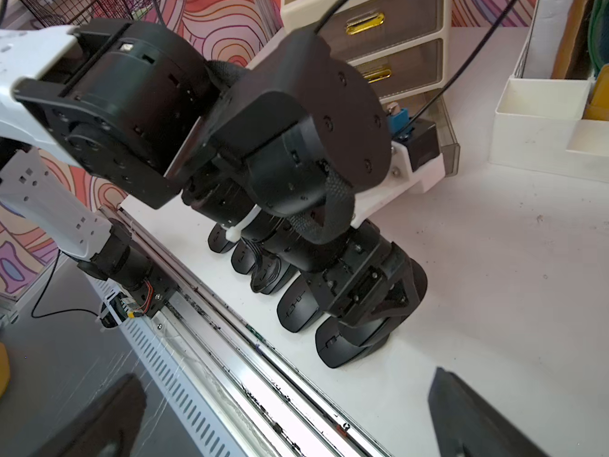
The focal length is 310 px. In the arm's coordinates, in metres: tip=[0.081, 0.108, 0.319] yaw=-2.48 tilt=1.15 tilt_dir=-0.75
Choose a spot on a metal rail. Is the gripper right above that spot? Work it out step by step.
Metal rail: pixel (246, 369)
Where the gripper would land: (391, 448)
Error right in the image ~ -0.183 m
Error up in the image ~ 0.088 m
Image right, in the arm's axes = (cos(yaw), sin(yaw)) = (cos(-2.48), sin(-2.48)) = (-0.789, -0.614)
Image up, in the arm's axes = (-sin(yaw), cos(yaw)) = (0.614, -0.789)
Move = error right * image right + error up * image up = -0.183 * (-0.789, -0.614) + 0.088 * (0.614, -0.789) = (0.198, 0.043) m
Target = tip + move = (0.081, 0.108) + (0.198, 0.043) = (0.279, 0.151) m
Distance to move = sqrt(0.198**2 + 0.043**2) = 0.203 m
Lined up (within 0.02 m)? 0.203 >= 0.02, so no
